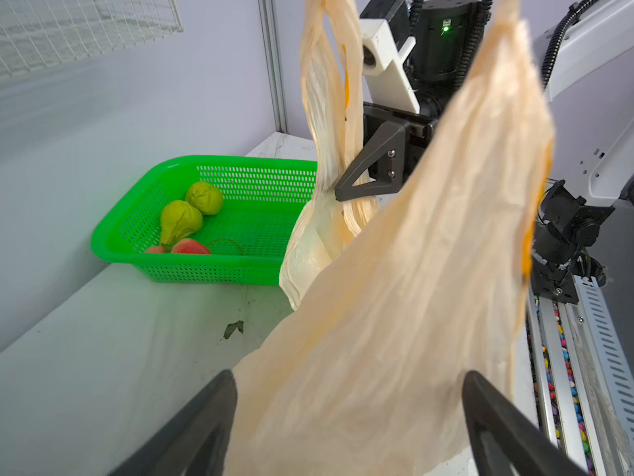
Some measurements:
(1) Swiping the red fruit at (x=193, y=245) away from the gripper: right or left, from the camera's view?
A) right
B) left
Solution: B
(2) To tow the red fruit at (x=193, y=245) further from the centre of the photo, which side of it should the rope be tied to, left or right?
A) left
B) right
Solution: A
